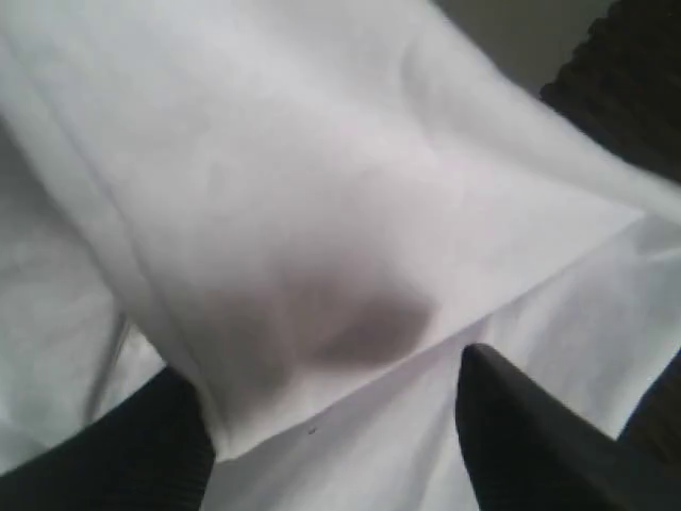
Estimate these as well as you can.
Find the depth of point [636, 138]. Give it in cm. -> It's about 24.0 cm away.
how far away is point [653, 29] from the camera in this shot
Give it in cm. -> Maybe 22.2 cm.
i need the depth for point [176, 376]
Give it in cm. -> It's about 9.6 cm away.
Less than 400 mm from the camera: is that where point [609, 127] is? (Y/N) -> Y
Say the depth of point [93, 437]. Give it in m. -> 0.078 m.
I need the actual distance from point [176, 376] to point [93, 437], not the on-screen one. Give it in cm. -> About 2.0 cm, straight-line.
